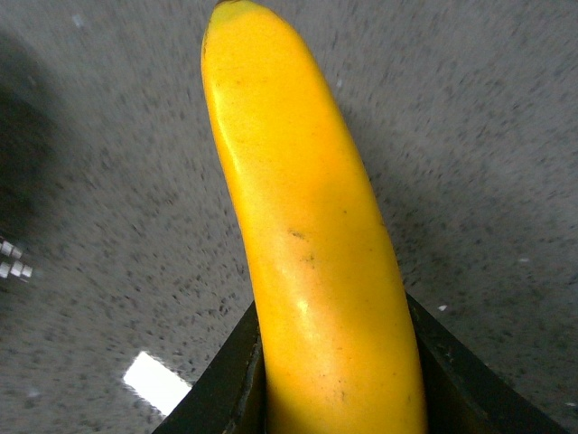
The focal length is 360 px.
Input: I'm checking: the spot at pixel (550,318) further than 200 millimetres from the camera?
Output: no
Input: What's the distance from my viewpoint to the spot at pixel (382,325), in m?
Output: roughly 0.070 metres
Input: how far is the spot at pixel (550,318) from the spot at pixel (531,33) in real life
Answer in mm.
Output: roughly 140 millimetres
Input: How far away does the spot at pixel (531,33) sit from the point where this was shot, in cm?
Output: roughly 17.9 centimetres
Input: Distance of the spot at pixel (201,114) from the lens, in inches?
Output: roughly 7.4 inches
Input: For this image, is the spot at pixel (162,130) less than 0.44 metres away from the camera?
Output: yes
